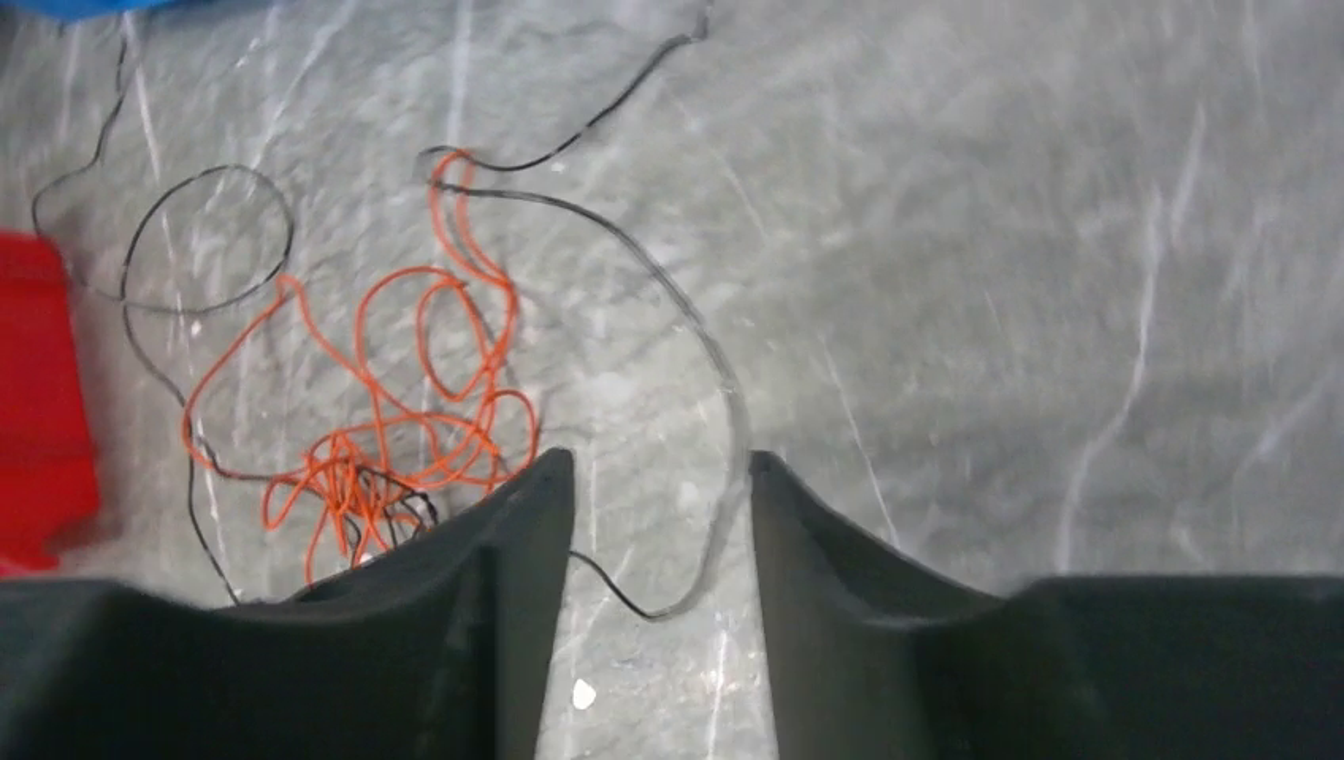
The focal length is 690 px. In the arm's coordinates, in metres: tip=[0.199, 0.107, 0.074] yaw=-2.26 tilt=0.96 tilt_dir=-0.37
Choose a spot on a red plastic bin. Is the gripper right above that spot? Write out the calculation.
Red plastic bin: pixel (48, 482)
Spot straight below the gripper: (757, 442)
Offset right in the picture ≈ -0.341 m
Offset up in the picture ≈ -0.027 m
Picture right, in the arm's axes = (cos(yaw), sin(yaw)) = (cos(-2.26), sin(-2.26)) = (-0.636, -0.772)
Picture up, in the arm's axes = (-sin(yaw), cos(yaw)) = (0.772, -0.636)
Move = offset right · picture right + offset up · picture up = -0.341 · (-0.636, -0.772) + (-0.027) · (0.772, -0.636) = (0.196, 0.280) m
Target = tip + move = (0.199, 0.107) + (0.196, 0.280) = (0.395, 0.387) m
Length of the move = √(0.196² + 0.280²) = 0.342 m
Lined up (within 0.02 m)? 0.342 ≥ 0.02, so no
